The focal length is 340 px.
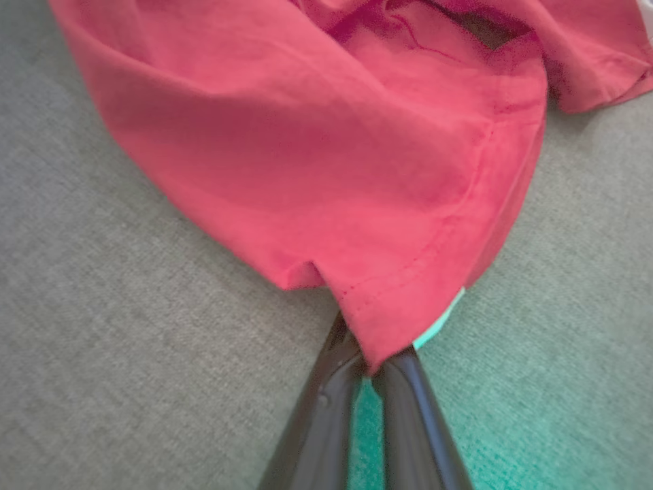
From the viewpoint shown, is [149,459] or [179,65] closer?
[149,459]

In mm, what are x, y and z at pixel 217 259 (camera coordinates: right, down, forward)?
(-31, 4, 102)

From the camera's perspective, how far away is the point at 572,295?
101mm

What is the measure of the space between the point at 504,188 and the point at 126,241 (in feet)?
0.38

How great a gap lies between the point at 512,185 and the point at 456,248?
0.03 m

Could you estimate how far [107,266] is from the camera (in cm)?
10.0

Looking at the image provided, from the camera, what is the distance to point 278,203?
0.337 ft

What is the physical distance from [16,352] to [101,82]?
0.07m

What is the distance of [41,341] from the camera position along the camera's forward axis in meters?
0.09

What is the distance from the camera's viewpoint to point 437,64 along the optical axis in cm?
13.6

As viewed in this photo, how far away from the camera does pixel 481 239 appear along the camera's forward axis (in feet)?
0.31

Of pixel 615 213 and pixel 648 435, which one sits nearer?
pixel 648 435

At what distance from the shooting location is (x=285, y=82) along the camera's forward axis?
0.308 ft

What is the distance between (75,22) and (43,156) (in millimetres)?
41

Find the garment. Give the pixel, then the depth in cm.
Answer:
(349, 169), 10.2 cm

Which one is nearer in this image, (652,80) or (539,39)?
(539,39)

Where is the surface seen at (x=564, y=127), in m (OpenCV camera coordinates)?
(0.103, -0.051, 0.138)

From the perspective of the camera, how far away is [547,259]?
10.6 cm
